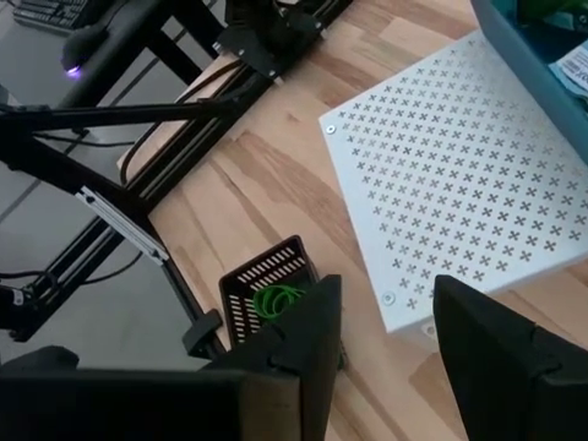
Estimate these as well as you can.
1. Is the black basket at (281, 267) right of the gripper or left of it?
left
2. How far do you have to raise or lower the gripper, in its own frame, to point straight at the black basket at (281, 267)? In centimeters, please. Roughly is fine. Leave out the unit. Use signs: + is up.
-16
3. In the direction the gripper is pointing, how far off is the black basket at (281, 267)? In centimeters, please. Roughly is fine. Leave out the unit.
33
